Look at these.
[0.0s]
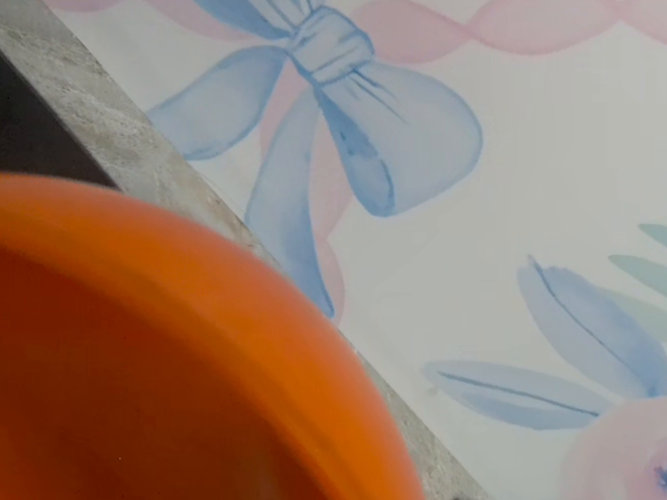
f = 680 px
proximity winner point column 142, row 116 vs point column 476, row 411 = point column 142, row 116
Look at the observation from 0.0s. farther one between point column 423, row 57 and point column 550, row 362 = point column 550, row 362
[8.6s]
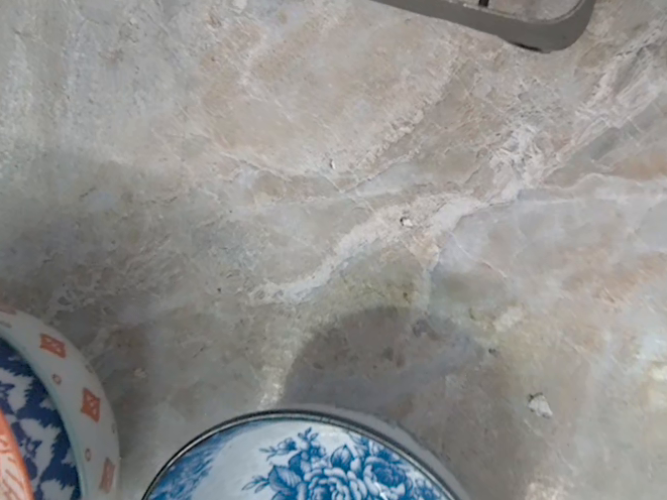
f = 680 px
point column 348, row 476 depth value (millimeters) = 250
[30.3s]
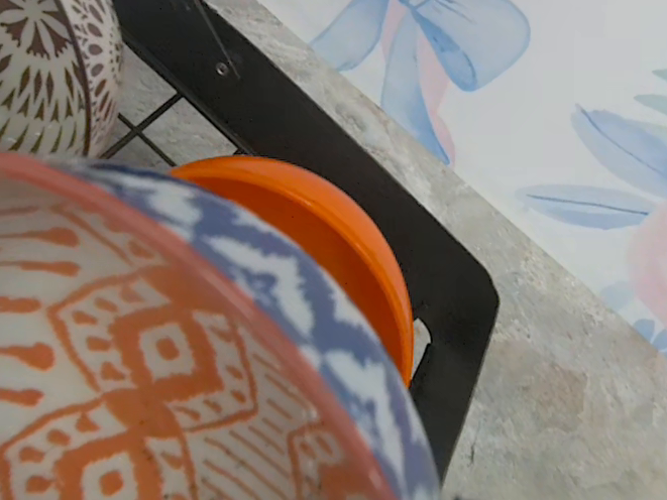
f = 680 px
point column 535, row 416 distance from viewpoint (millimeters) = 378
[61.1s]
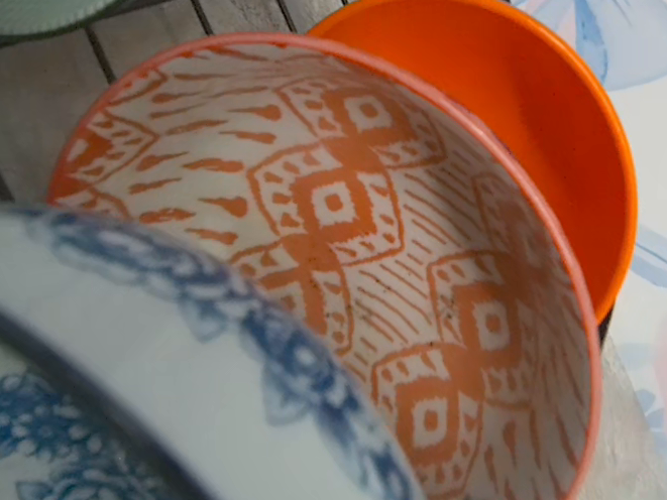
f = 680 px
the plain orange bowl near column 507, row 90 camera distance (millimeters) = 186
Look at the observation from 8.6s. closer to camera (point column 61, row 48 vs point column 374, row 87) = point column 374, row 87
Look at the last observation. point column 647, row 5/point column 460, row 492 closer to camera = point column 460, row 492
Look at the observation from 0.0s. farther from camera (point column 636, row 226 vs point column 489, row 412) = point column 489, row 412
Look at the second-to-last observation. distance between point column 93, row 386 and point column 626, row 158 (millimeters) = 342
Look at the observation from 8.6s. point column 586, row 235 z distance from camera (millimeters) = 219
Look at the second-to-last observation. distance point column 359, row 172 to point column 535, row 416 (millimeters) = 176
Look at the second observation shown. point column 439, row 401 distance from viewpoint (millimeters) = 245
